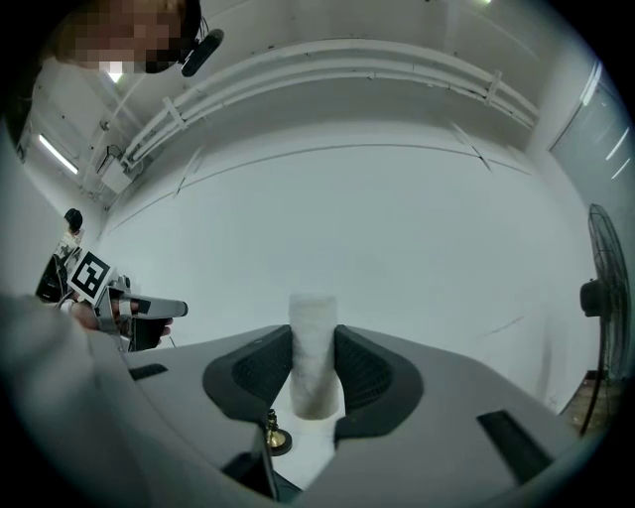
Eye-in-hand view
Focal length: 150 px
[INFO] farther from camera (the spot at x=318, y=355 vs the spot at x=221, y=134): the spot at x=221, y=134
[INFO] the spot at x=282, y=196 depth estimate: 763 mm
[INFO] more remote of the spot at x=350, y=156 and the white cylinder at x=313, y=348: the spot at x=350, y=156
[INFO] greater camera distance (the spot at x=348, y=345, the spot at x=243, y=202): the spot at x=243, y=202
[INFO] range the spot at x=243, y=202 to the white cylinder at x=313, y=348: 892 mm
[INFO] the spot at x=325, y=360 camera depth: 101 mm
